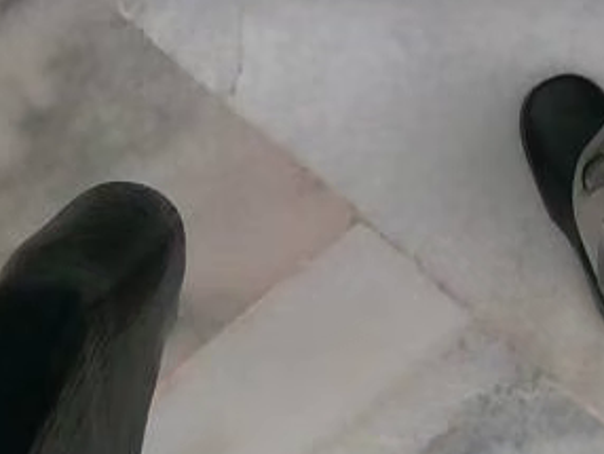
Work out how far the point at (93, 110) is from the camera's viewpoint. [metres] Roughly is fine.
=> It's 0.63 metres away.
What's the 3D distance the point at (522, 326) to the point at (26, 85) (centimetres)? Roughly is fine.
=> ~40 centimetres
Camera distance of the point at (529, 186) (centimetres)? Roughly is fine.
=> Approximately 58 centimetres.
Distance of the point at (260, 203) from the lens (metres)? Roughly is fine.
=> 0.62 metres from the camera.
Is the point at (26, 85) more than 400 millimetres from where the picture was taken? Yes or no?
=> Yes
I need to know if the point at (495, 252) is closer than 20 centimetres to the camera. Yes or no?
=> No
